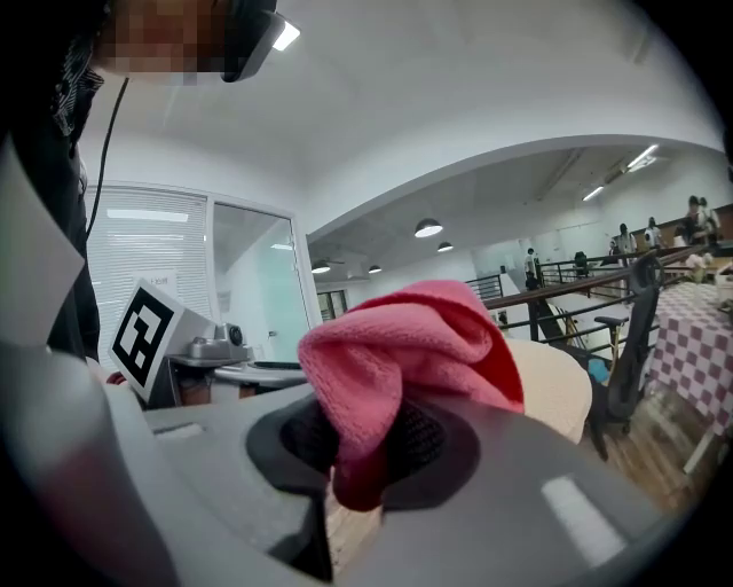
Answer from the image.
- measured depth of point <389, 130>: 5 feet.
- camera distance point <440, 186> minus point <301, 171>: 7 feet.
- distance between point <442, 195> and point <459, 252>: 10 feet.
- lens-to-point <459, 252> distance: 23 feet.
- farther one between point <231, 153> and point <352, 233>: Point <352, 233>.
